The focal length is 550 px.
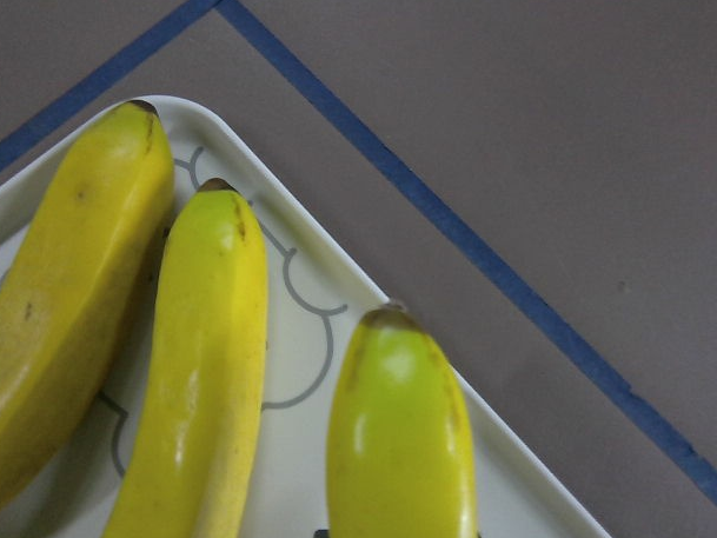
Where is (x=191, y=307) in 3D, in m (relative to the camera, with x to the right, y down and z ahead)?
(-0.050, 0.012, 0.165)

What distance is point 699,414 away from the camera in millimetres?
210

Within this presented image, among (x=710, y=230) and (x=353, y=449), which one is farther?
(x=710, y=230)

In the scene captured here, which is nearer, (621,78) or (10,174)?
(10,174)

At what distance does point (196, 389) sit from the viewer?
160mm

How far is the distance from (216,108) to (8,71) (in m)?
0.084

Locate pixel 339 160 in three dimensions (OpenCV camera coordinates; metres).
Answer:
(-0.008, -0.044, 0.221)

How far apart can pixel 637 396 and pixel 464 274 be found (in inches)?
3.17

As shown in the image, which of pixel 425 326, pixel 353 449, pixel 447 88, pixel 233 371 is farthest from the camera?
pixel 447 88

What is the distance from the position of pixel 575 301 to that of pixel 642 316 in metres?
0.028

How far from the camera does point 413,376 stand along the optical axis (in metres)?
0.124

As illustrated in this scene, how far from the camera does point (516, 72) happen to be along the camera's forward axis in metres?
0.234

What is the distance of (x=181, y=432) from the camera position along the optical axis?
0.515 ft

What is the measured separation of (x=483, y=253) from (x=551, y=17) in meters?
0.113

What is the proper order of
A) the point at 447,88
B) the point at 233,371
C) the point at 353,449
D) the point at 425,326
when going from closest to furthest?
the point at 353,449, the point at 233,371, the point at 425,326, the point at 447,88

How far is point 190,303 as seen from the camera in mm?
165

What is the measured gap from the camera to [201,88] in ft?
0.733

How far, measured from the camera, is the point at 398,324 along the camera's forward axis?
0.133m

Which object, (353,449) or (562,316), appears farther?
(562,316)

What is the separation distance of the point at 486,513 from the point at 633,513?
0.183ft

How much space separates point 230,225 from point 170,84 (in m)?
0.086

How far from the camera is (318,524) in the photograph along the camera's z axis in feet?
0.629

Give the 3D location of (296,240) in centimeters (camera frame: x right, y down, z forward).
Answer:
(-2.4, -1.1, 21.1)
